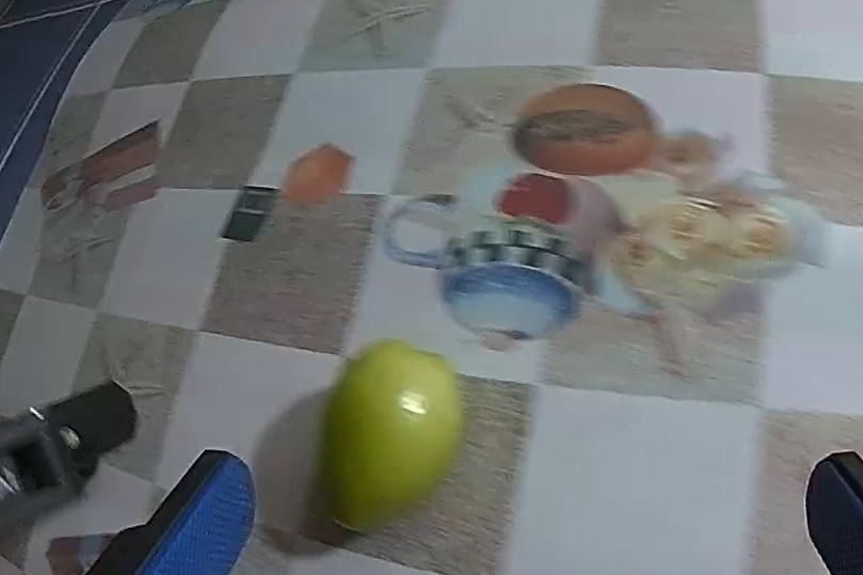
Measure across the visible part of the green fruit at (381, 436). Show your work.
Actual size ~ 3.5 cm
Edges: (324, 417), (450, 459)
Size in the image = sqrt((450 - 324)**2 + (459 - 417)**2) = 133 px
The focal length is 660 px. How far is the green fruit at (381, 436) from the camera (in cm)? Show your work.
Depth = focal length * actual size / size in the image = 660 * 3.5 / 133 = 17.4 cm
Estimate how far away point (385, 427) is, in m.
0.16
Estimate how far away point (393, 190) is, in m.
0.24
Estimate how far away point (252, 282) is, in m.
0.23
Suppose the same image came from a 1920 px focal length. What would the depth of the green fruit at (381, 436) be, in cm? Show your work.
Depth = focal length * actual size / size in the image = 1920 * 3.5 / 133 = 50.5 cm
